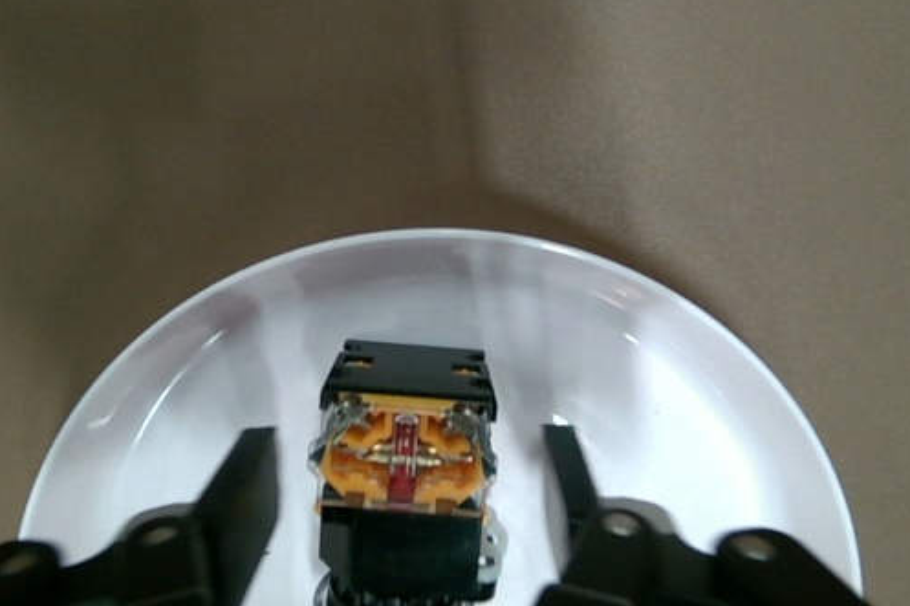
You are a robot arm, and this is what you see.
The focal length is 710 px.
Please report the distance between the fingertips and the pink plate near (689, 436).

Around 6.4cm to the pink plate near (689, 436).

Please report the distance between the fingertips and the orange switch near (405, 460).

Around 2.8cm to the orange switch near (405, 460).

